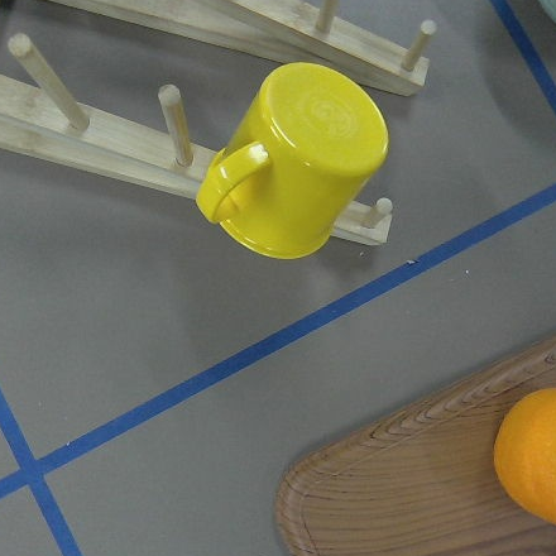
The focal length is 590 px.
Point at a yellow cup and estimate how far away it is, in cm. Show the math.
Location: (308, 142)
Opposite edges: (243, 242), (351, 80)
Apparent size = √((351 - 243)² + (242 - 80)²) = 195 px
True size ≈ 9.3 cm
Depth = focal length × true size / apparent size = 590 × 9.3 / 195 = 28.1 cm
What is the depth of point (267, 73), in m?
0.376
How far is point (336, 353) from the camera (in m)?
0.362
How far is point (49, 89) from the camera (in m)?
0.257
